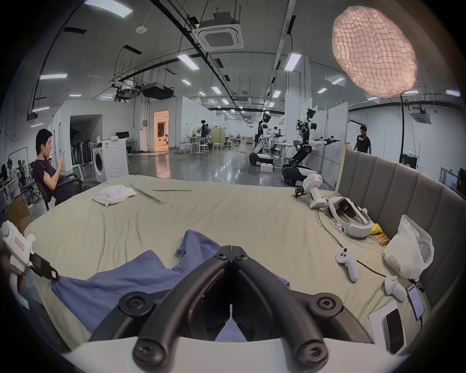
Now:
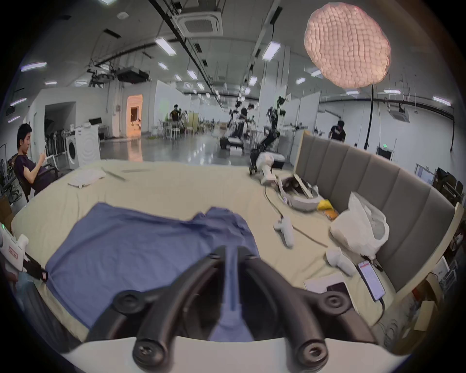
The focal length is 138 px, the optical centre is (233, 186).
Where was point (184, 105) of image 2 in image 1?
[210, 120]
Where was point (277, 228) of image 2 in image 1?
[340, 262]
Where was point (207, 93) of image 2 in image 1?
[231, 108]
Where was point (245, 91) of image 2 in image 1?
[269, 105]
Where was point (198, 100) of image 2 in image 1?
[223, 116]
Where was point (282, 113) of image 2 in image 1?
[314, 126]
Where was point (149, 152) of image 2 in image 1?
[177, 167]
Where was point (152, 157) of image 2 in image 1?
[180, 172]
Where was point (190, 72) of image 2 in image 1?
[214, 88]
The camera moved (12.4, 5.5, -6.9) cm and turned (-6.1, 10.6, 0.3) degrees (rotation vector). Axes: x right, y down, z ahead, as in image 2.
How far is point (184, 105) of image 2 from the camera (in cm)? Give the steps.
Match in image 1: (210, 120)
Lens distortion: too large to triangulate
Depth ≈ 594.3 cm
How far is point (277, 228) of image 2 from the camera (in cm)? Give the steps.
Match in image 1: (340, 262)
Lens distortion: too large to triangulate
Depth ≈ 45.4 cm
